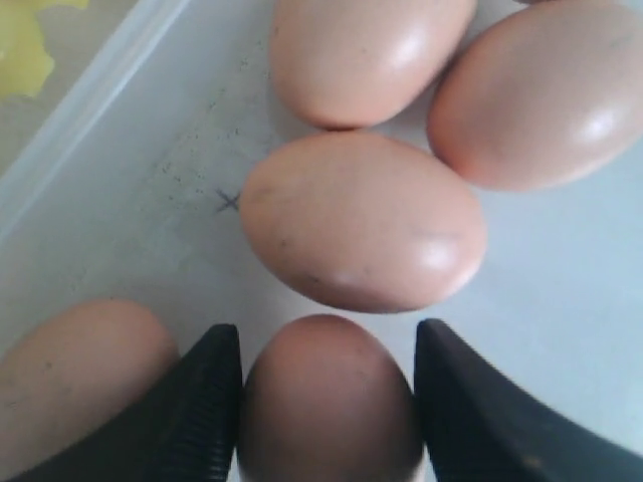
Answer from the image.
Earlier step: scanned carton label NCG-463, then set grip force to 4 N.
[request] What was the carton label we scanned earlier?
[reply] The carton label was NCG-463.
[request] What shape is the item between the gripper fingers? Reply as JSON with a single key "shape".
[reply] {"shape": "oval"}
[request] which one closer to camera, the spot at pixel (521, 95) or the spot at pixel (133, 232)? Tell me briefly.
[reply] I'd say the spot at pixel (521, 95).
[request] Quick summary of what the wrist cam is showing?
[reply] Several smooth, brownish-pink eggs lie on a pale surface, with one between two dark gripper fingers and a bit of something yellow in the top left corner.
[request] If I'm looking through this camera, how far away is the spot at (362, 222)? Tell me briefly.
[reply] Somewhere near 10.5 centimetres.
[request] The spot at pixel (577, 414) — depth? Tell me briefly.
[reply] Maybe 15.7 centimetres.
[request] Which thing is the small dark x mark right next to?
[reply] It's next to the left end of the egg in the middle of the picture.
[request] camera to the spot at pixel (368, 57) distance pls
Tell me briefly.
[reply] It's about 10.9 centimetres away.
